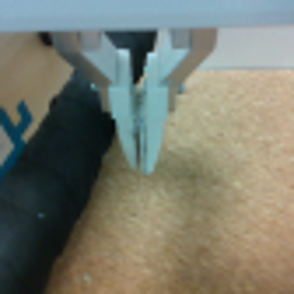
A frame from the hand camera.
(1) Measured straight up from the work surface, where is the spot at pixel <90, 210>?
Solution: 0.0 centimetres
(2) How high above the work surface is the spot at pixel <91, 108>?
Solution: 6.4 centimetres
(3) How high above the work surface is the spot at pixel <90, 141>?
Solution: 5.1 centimetres
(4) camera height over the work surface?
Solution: 25.0 centimetres
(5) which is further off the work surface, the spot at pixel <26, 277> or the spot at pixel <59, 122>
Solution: The spot at pixel <59, 122>
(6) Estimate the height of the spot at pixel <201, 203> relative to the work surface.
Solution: 0.0 centimetres
